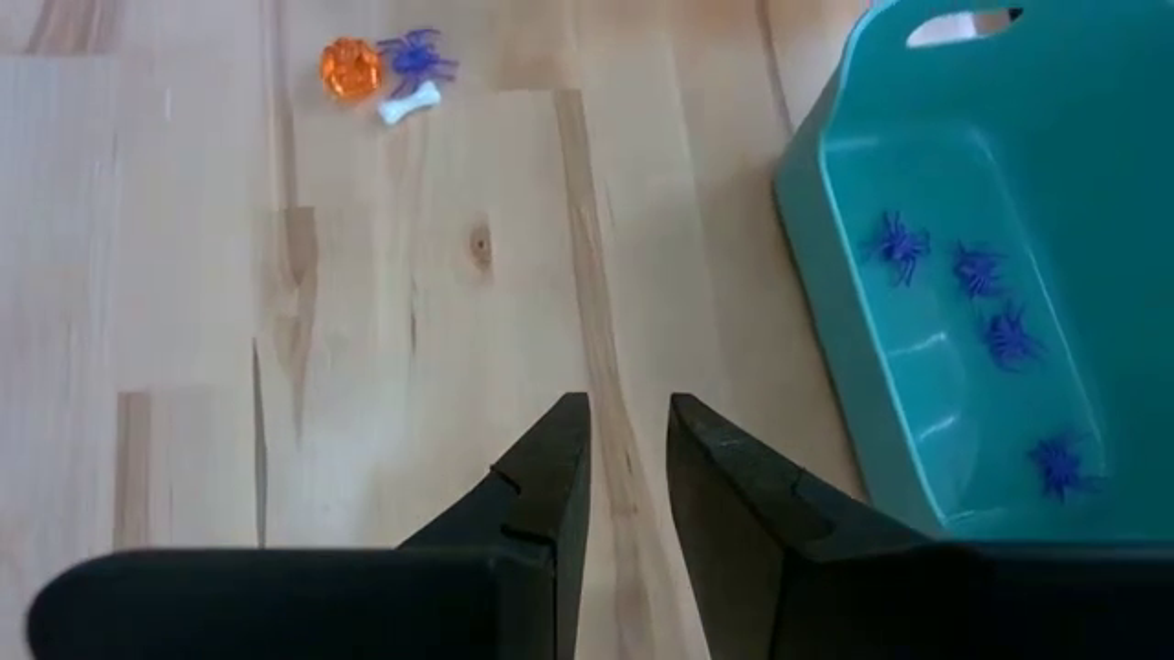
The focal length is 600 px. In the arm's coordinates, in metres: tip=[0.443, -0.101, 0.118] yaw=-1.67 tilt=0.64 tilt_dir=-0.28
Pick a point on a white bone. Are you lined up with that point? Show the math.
White bone: pixel (397, 109)
Spot straight below the gripper: (569, 459)
Offset right in the image ≈ -0.070 m
Offset up in the image ≈ 0.133 m
Image right, in the arm's axes = (cos(yaw), sin(yaw)) = (cos(-1.67), sin(-1.67)) = (-0.099, -0.995)
Image up, in the arm's axes = (-sin(yaw), cos(yaw)) = (0.995, -0.099)
Move = offset right * image right + offset up * image up = -0.070 * (-0.099, -0.995) + 0.133 * (0.995, -0.099) = (0.139, 0.056) m
Target = tip + move = (0.443, -0.101) + (0.139, 0.056) = (0.582, -0.045) m
Length of the move = sqrt(0.139^2 + 0.056^2) = 0.150 m
Lined up (within 0.02 m)? 0.150 >= 0.02, so no
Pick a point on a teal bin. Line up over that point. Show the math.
Teal bin: pixel (976, 176)
Spot straight below the gripper: (569, 459)
Offset right in the image ≈ 0.186 m
Offset up in the image ≈ 0.127 m
Image right, in the arm's axes = (cos(yaw), sin(yaw)) = (cos(-1.67), sin(-1.67)) = (-0.099, -0.995)
Image up, in the arm's axes = (-sin(yaw), cos(yaw)) = (0.995, -0.099)
Move = offset right * image right + offset up * image up = 0.186 * (-0.099, -0.995) + 0.127 * (0.995, -0.099) = (0.108, -0.198) m
Target = tip + move = (0.443, -0.101) + (0.108, -0.198) = (0.551, -0.299) m
Length of the move = sqrt(0.108^2 + (-0.198)^2) = 0.226 m
Lined up before the move (within 0.02 m)? 0.226 >= 0.02, so no
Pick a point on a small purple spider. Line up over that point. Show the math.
Small purple spider: pixel (1053, 457)
Spot straight below the gripper: (569, 459)
Offset right in the image ≈ 0.205 m
Offset up in the image ≈ 0.001 m
Image right, in the arm's axes = (cos(yaw), sin(yaw)) = (cos(-1.67), sin(-1.67)) = (-0.099, -0.995)
Image up, in the arm's axes = (-sin(yaw), cos(yaw)) = (0.995, -0.099)
Move = offset right * image right + offset up * image up = 0.205 * (-0.099, -0.995) + 0.001 * (0.995, -0.099) = (-0.019, -0.204) m
Target = tip + move = (0.443, -0.101) + (-0.019, -0.204) = (0.424, -0.305) m
Length of the move = sqrt((-0.019)^2 + (-0.204)^2) = 0.205 m
Lined up before the move (within 0.02 m)? 0.205 >= 0.02, so no
